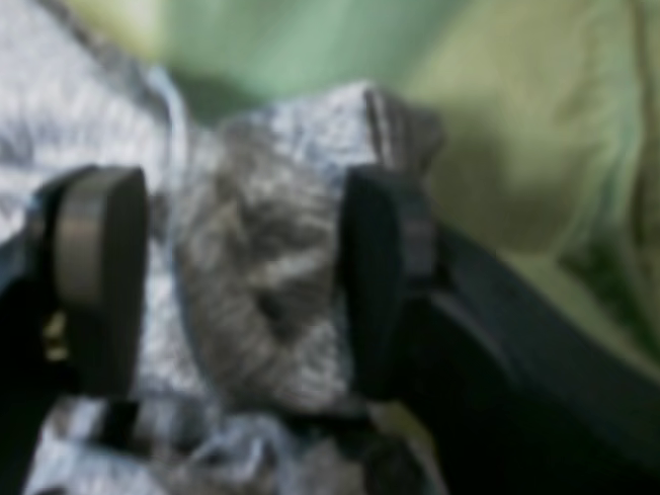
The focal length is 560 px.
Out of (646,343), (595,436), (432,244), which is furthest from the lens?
(646,343)

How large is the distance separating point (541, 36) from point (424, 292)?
109 mm

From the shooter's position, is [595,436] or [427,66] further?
[427,66]

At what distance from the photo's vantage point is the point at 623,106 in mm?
153

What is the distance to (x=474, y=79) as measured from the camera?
0.516 feet

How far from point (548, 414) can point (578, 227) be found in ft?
0.319

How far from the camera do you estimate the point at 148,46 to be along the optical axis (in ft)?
0.577

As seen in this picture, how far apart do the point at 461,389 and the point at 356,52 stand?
0.115 metres

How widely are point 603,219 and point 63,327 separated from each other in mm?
127

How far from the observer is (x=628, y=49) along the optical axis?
15.7 cm

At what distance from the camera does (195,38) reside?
6.84 inches

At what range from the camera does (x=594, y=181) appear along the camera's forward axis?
0.497 ft

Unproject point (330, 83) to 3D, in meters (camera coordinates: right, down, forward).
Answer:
(-0.001, -0.048, 0.164)

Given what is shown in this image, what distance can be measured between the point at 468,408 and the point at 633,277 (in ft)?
0.282

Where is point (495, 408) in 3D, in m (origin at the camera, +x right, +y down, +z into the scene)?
(0.019, 0.019, 0.072)

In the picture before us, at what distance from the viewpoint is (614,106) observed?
0.505 ft

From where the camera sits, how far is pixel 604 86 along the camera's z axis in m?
0.156

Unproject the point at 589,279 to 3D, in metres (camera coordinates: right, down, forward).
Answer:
(0.062, 0.008, 0.147)

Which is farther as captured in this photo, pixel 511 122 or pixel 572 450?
pixel 511 122

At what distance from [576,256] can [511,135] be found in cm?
3.5

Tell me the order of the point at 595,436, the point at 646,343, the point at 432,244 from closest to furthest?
the point at 595,436
the point at 432,244
the point at 646,343

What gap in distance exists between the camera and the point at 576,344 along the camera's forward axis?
70 millimetres
